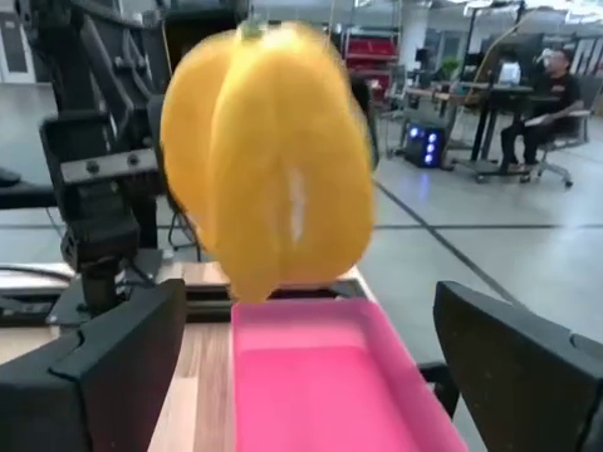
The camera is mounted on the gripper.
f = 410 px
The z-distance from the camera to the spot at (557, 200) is 4.0m.
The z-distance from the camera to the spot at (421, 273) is 2.5m.
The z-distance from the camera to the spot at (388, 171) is 4.6m.
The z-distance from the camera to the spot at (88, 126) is 0.2m.
